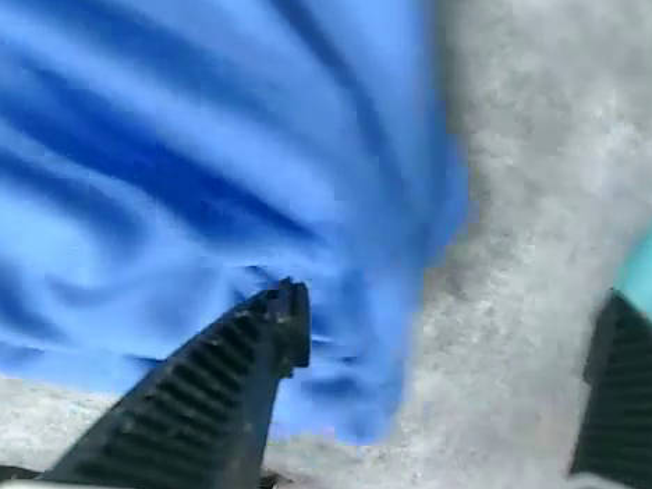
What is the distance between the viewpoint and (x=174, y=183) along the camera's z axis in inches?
7.28

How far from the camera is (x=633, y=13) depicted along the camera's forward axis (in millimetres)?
148

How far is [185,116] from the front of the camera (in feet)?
0.545

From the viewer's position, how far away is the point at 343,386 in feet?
0.756

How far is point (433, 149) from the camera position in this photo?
0.168 metres

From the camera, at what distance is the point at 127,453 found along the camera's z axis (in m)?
0.089

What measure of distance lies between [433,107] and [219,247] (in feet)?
0.242

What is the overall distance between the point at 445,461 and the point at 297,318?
167mm

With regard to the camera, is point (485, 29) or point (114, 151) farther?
point (114, 151)

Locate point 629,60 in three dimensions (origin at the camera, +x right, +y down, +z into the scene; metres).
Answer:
(0.076, -0.046, 0.155)

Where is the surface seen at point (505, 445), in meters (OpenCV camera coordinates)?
(0.071, 0.080, 0.254)

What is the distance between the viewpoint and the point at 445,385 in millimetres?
237

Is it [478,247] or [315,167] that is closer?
[315,167]

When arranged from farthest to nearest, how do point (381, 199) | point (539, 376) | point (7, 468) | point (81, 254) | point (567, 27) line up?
point (7, 468) → point (539, 376) → point (81, 254) → point (381, 199) → point (567, 27)

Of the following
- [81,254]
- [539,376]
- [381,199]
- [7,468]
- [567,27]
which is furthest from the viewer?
[7,468]

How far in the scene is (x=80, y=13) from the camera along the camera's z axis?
15.9 cm

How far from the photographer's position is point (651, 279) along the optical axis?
0.172 meters

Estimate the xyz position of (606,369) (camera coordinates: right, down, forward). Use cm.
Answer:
(4.6, 2.1, 10.4)

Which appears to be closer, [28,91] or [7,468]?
[28,91]

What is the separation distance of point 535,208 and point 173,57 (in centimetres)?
11.0

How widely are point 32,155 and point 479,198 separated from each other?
13.1cm

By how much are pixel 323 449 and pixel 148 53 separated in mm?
177

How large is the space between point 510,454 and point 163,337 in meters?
0.145
